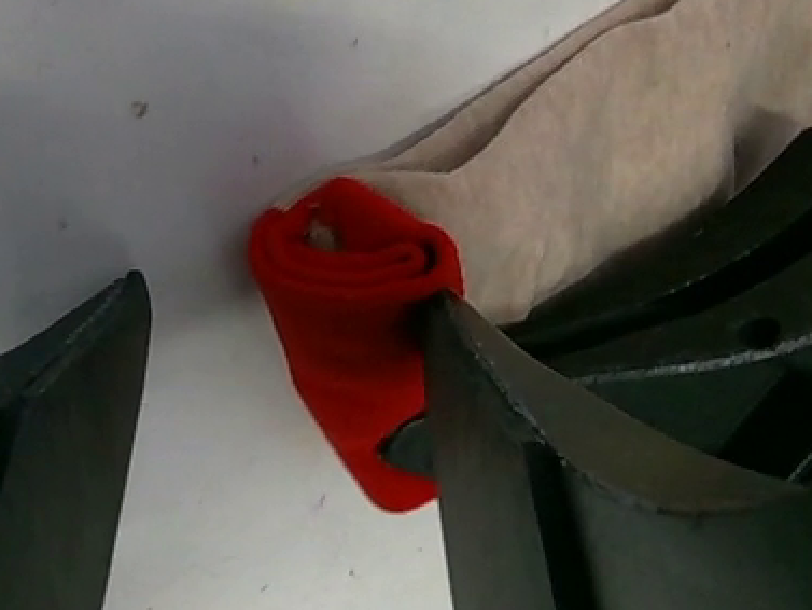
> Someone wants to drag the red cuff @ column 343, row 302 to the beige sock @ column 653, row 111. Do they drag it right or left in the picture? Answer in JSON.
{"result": "right"}
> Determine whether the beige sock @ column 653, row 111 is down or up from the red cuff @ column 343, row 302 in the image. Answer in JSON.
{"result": "up"}
